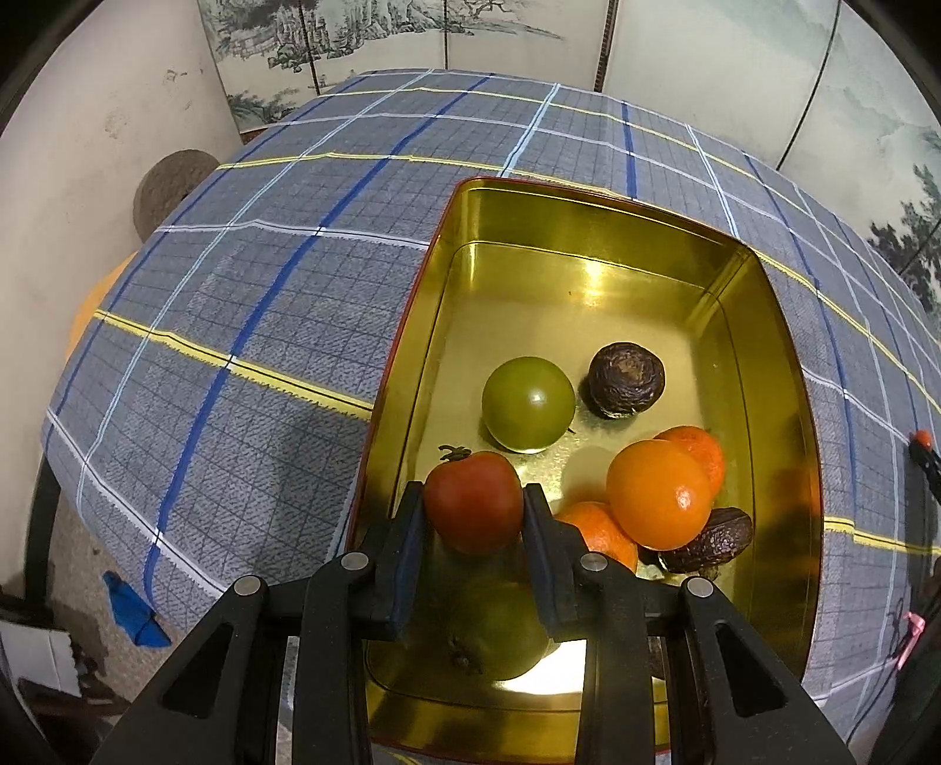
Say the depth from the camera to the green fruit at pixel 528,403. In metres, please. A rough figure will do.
0.13 metres
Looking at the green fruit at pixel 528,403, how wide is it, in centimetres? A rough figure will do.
4 centimetres
